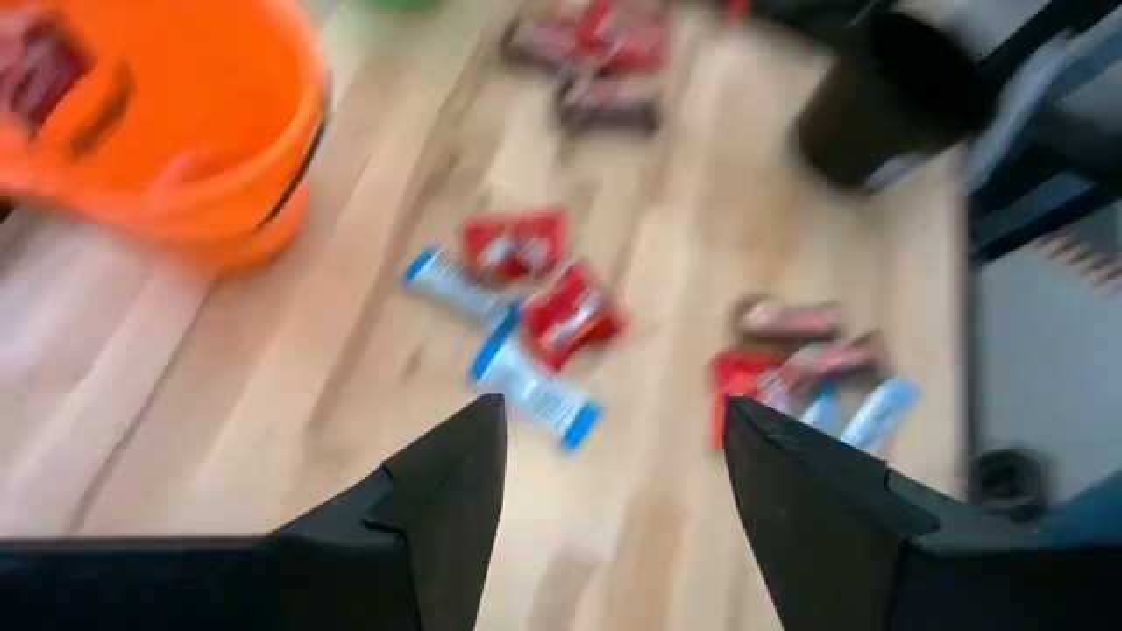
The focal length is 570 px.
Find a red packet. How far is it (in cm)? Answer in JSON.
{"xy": [570, 314], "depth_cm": 41.6}
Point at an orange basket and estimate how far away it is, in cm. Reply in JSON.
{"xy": [165, 90], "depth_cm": 36.3}
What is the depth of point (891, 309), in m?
0.514
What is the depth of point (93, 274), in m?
0.366
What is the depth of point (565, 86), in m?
0.505
